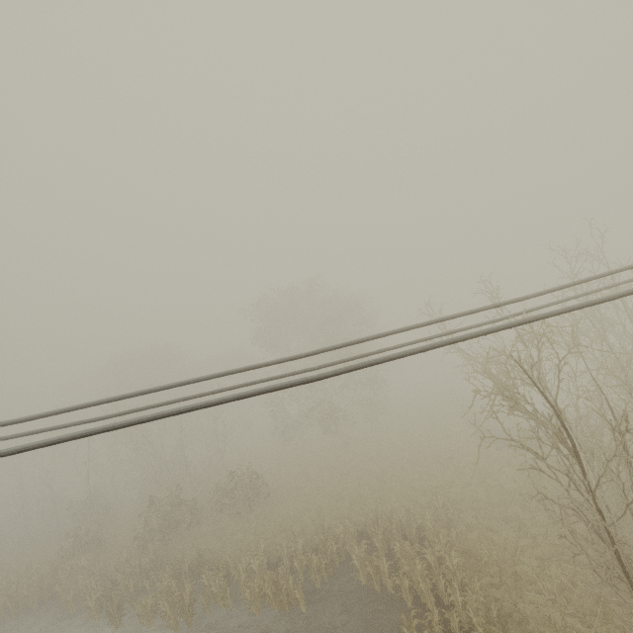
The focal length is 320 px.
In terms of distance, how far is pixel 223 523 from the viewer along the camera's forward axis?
24.2m

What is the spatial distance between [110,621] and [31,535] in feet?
90.7

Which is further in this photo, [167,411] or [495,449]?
[495,449]

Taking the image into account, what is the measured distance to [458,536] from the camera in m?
15.0

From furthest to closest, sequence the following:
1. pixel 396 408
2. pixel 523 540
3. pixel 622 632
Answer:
pixel 396 408, pixel 523 540, pixel 622 632

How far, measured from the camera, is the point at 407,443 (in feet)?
94.2

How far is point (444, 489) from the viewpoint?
19703 mm

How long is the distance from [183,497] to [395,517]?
17.5 meters

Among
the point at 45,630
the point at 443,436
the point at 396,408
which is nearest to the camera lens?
the point at 45,630

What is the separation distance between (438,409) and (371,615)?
24992mm

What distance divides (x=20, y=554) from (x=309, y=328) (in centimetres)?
3477

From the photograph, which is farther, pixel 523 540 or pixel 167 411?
pixel 523 540

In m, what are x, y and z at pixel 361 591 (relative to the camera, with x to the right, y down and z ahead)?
(2.06, 12.63, 14.51)

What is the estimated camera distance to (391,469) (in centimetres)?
2461

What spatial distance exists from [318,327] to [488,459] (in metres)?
18.2

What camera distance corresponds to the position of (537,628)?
1058 cm

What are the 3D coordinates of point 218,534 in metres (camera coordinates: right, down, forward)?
(-7.17, 15.88, 23.05)

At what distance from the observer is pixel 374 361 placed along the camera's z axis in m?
3.70

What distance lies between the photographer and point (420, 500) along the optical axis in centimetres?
1905

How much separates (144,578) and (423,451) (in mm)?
20812

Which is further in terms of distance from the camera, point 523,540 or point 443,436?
point 443,436
